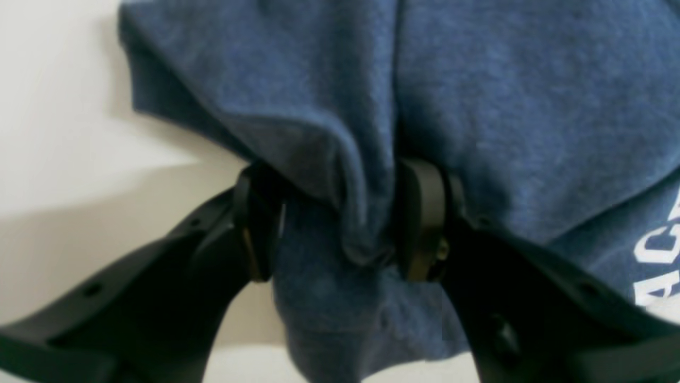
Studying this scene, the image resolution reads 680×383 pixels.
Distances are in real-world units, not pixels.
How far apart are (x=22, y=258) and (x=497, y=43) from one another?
0.206 meters

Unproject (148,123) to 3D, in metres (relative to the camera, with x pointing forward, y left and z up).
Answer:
(0.114, 0.078, 0.028)

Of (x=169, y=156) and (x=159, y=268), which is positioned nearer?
(x=159, y=268)

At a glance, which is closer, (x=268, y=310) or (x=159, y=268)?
(x=159, y=268)

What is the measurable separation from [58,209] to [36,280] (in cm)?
3.5

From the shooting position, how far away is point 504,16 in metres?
0.093

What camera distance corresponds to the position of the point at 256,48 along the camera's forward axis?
0.091 m

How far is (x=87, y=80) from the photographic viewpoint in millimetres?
111

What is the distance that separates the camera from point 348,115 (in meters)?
0.091

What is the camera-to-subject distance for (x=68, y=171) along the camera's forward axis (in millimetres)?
117

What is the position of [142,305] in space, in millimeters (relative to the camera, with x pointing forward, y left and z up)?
(59, 42, -23)

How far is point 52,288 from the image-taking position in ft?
0.409

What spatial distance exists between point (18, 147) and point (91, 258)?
0.053 m

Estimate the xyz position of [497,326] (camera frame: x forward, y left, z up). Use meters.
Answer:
(0.071, -0.038, -0.033)

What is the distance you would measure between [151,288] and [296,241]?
0.163ft

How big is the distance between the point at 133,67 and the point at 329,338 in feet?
0.381

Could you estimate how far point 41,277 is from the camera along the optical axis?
0.124 m

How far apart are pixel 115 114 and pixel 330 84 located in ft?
0.293

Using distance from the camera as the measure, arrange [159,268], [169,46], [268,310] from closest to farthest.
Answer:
[159,268] → [169,46] → [268,310]

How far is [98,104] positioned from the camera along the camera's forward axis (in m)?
0.113

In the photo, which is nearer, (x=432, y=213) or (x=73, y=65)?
(x=432, y=213)

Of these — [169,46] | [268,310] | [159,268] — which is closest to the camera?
[159,268]

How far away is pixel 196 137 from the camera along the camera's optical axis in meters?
0.115
